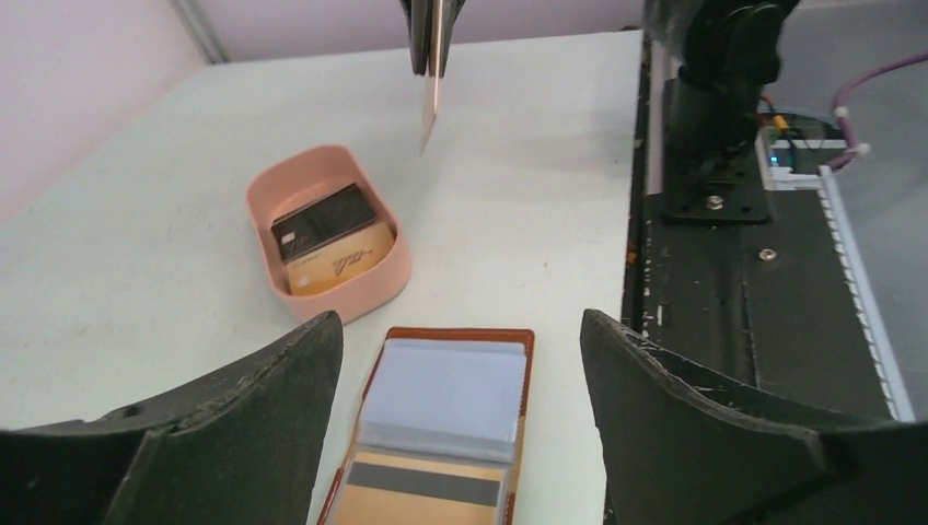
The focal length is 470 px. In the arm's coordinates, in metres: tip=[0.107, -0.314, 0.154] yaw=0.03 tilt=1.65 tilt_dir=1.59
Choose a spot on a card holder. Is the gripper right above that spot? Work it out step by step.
Card holder: pixel (433, 458)
Spot straight below the gripper: (516, 478)
Gap right in the picture ≈ -0.045 m
Gap up in the picture ≈ 0.013 m
Picture right, in the arm's axes = (cos(yaw), sin(yaw)) = (cos(0.03), sin(0.03)) = (1.000, 0.030)
Picture up, in the arm's axes = (-sin(yaw), cos(yaw)) = (-0.030, 1.000)
Move = gap right × picture right + gap up × picture up = -0.045 × (1.000, 0.030) + 0.013 × (-0.030, 1.000) = (-0.045, 0.012) m
New position = tip + move = (0.107, -0.314) + (-0.045, 0.012) = (0.062, -0.302) m
Distance to move = √((-0.045)² + 0.012²) = 0.047 m
Lined up (within 0.02 m)? 0.047 ≥ 0.02, so no
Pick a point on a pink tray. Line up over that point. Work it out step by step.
Pink tray: pixel (314, 174)
Spot straight below the gripper: (516, 478)
Gap right in the picture ≈ -0.170 m
Gap up in the picture ≈ 0.285 m
Picture right, in the arm's axes = (cos(yaw), sin(yaw)) = (cos(0.03), sin(0.03)) = (1.000, 0.030)
Picture up, in the arm's axes = (-sin(yaw), cos(yaw)) = (-0.030, 1.000)
Move = gap right × picture right + gap up × picture up = -0.170 × (1.000, 0.030) + 0.285 × (-0.030, 1.000) = (-0.179, 0.280) m
New position = tip + move = (0.107, -0.314) + (-0.179, 0.280) = (-0.072, -0.034) m
Distance to move = √((-0.179)² + 0.280²) = 0.332 m
Already lined up (within 0.02 m)? 0.332 ≥ 0.02, so no
